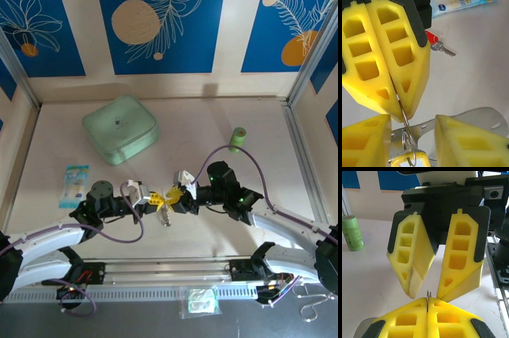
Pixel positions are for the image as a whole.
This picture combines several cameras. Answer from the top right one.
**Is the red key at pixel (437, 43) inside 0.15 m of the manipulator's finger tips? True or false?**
False

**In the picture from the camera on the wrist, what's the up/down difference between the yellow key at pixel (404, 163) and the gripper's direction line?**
0.025 m down

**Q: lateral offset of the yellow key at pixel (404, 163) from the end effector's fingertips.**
0.005 m left

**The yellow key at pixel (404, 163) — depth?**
Approx. 0.101 m

